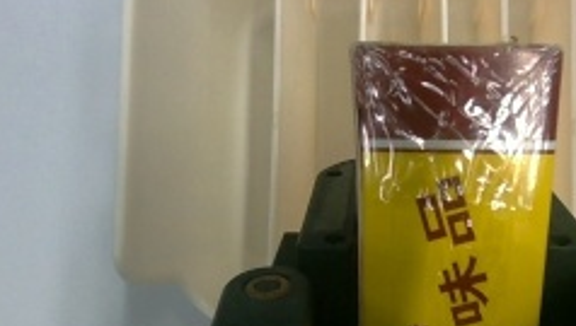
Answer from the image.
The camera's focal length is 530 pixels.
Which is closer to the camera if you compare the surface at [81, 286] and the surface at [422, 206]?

the surface at [422, 206]

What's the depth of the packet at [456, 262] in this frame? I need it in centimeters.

7.1 cm

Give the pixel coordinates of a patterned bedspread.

I can't spot any patterned bedspread.

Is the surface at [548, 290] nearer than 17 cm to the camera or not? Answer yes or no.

yes

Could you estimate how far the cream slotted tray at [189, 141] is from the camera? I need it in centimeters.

19.4 cm

